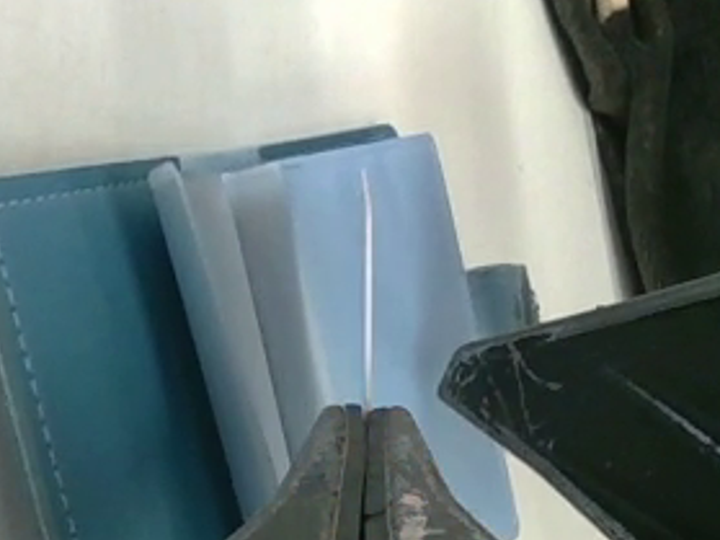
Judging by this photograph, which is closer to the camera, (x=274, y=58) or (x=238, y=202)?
(x=238, y=202)

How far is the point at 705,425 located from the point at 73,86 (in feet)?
0.398

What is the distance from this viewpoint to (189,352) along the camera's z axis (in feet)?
0.621

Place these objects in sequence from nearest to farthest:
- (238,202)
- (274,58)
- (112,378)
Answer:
(112,378) < (238,202) < (274,58)

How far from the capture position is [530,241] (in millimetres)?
347

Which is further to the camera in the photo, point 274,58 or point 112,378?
point 274,58

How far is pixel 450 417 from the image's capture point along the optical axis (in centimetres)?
23.9

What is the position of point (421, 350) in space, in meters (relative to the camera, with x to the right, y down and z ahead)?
(0.013, 0.017, 0.235)

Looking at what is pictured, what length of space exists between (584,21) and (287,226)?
22.4 centimetres

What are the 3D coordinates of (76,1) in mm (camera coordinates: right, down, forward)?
(-48, -46, 192)

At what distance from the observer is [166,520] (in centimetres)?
18.0

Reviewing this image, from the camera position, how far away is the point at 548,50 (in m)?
0.387

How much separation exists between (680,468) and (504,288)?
0.084 metres

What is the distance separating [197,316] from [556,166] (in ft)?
0.706

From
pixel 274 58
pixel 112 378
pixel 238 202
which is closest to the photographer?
pixel 112 378

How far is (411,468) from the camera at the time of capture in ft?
0.379

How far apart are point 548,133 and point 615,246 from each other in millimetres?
65

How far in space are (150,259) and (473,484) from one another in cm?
9.8

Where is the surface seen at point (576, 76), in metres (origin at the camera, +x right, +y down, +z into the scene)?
(0.080, -0.071, 0.412)

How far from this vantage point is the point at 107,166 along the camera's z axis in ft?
0.584

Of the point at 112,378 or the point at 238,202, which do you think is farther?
the point at 238,202

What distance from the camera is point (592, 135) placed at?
0.413 metres

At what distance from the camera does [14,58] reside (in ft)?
0.585
